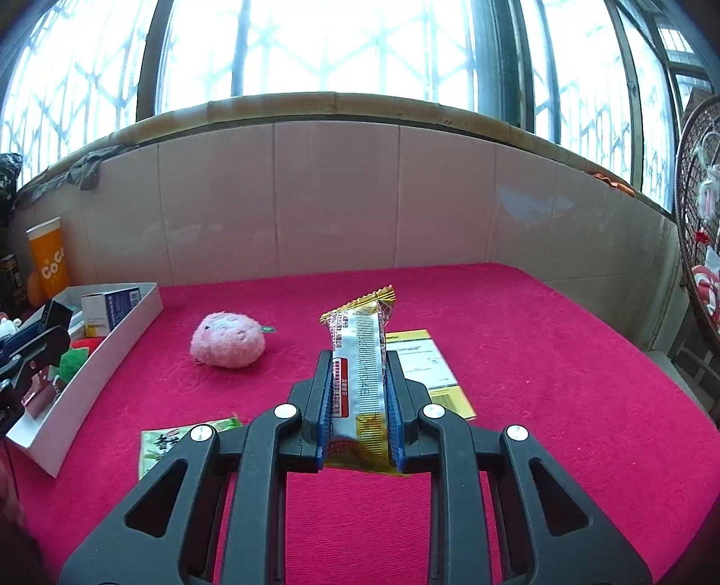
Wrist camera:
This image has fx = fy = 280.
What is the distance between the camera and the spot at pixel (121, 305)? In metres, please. 0.242
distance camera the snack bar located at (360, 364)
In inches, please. 4.0
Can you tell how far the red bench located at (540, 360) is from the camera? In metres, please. 0.241
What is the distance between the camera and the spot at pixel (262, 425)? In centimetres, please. 6.8
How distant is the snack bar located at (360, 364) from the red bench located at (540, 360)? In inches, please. 9.5
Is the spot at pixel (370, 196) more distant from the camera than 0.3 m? Yes
